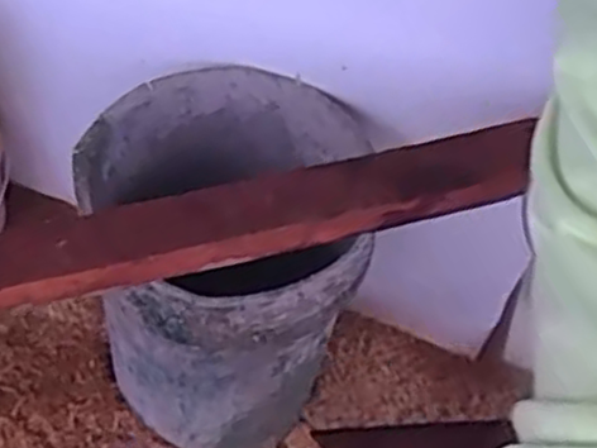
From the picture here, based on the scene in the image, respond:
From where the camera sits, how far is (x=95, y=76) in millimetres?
1273

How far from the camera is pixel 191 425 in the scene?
1003 millimetres

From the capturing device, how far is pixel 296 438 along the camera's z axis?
3.668ft

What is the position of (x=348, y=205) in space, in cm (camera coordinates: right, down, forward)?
(3.9, -1.5, 70.8)

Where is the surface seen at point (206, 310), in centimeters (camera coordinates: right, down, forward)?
(-8.2, 7.7, 78.8)

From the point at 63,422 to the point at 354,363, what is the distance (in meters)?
0.38

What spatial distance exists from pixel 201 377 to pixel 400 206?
30.2cm

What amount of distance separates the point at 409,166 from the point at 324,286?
151 millimetres

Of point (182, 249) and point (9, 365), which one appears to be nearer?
point (182, 249)

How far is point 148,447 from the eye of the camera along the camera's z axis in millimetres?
1074

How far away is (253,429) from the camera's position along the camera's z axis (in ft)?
3.42

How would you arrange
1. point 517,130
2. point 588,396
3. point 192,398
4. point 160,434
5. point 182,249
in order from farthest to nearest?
point 160,434, point 192,398, point 517,130, point 182,249, point 588,396

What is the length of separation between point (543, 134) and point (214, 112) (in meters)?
0.67

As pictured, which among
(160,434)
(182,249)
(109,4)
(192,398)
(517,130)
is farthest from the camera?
(109,4)

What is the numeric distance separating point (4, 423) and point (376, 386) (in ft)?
1.56

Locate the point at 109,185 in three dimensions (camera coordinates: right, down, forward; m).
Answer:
(-0.211, -0.043, 0.978)

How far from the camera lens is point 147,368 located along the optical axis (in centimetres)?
94.1

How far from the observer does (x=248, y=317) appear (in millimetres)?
791

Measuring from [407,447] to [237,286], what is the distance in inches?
14.46

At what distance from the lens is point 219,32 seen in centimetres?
127.1

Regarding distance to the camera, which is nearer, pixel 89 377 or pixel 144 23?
pixel 89 377

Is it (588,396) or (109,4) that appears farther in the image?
(109,4)

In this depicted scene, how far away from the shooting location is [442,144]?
2.458 ft
